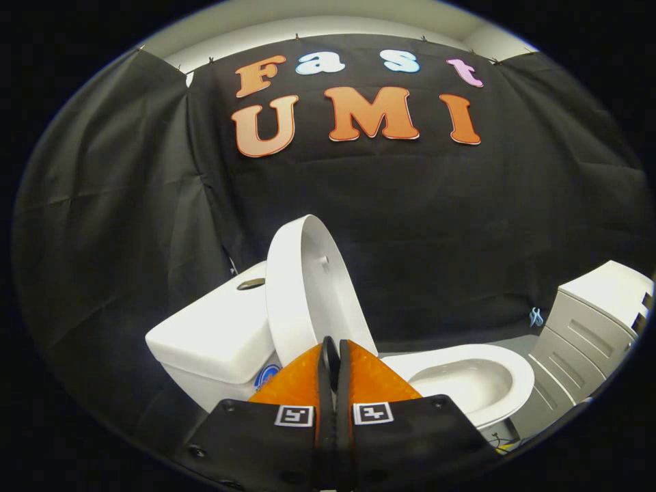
- depth from camera for pixel x=478, y=292
- 36.4 inches
- Give me the range from the camera to pixel x=216, y=277.
- 36.0 inches
- Report the point-to-point distance between pixel x=466, y=300 and pixel x=330, y=149.
- 40.8 inches
